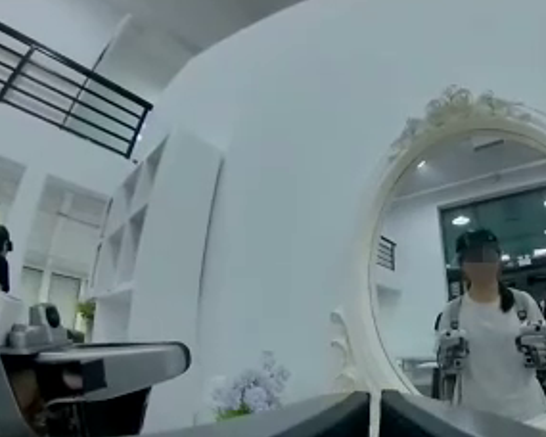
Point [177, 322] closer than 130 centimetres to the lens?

Yes.

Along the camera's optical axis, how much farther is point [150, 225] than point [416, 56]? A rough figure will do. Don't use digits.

Forty-one centimetres.

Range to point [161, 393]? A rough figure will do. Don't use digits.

Ninety-one centimetres.

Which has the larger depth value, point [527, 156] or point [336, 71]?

Point [336, 71].

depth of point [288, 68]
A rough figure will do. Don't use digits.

One hundred nineteen centimetres.

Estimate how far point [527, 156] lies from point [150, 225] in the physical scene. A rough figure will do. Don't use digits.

One hundred thirteen centimetres.

